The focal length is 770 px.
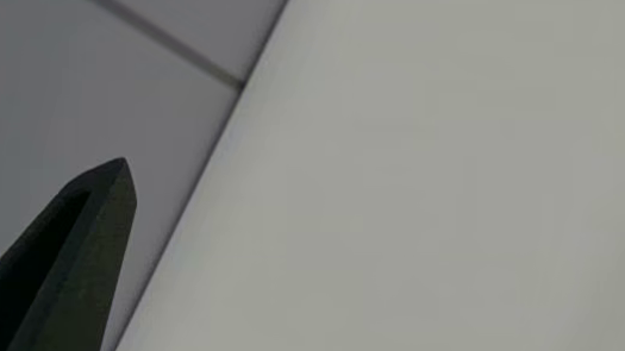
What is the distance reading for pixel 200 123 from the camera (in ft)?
1.312

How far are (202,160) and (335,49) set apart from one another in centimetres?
9.0

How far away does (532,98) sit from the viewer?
0.336m

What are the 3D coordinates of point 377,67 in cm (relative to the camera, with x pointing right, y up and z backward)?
(3.3, 5.3, -38.3)

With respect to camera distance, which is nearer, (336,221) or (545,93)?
(545,93)

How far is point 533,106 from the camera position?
33.4cm

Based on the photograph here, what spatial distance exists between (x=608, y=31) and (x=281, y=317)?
199mm

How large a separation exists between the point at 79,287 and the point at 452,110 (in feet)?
0.911

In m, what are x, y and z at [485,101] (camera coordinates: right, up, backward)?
(0.079, 0.033, -0.347)

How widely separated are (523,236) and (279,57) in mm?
169

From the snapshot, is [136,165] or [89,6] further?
[136,165]

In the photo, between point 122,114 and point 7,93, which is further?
point 122,114

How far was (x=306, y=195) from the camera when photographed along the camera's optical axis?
1.255 ft

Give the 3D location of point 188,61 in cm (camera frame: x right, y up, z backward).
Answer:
(-5.8, 5.4, -37.9)

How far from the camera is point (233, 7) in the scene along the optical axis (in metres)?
0.391

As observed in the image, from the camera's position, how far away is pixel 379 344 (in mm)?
340

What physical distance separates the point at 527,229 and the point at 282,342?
0.128 m

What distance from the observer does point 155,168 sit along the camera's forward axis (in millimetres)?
387

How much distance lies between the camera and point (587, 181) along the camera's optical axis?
1.024 feet

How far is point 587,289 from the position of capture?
0.299 meters

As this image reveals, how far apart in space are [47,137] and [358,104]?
0.144 metres
